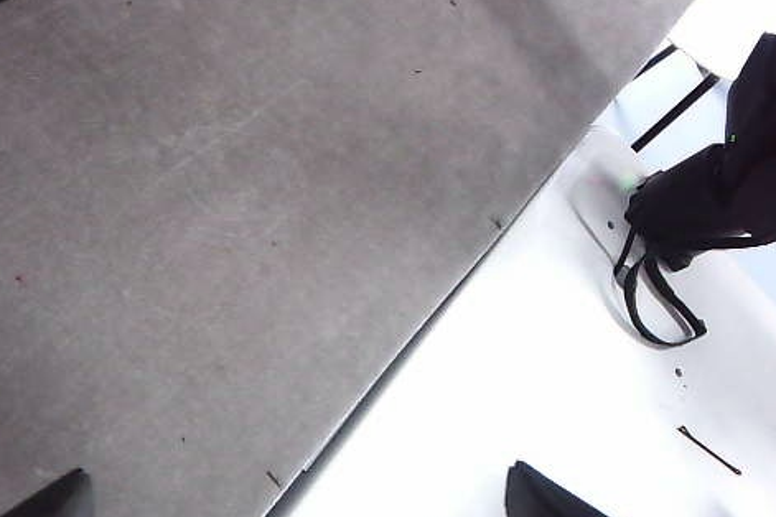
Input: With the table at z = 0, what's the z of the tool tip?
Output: 200 mm
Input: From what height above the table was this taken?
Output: 312 mm
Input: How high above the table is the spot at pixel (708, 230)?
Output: 58 mm
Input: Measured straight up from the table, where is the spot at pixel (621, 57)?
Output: 0 mm
